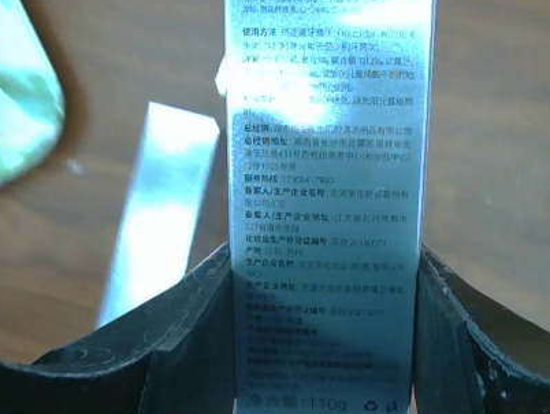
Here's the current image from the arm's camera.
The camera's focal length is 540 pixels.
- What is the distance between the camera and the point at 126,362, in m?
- 0.069 m
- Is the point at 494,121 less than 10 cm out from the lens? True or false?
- False
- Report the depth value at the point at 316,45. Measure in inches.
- 4.5 in
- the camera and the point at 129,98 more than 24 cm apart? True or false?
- True
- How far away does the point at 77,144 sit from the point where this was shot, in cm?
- 38.0 cm
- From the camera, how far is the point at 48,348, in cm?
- 39.1 cm
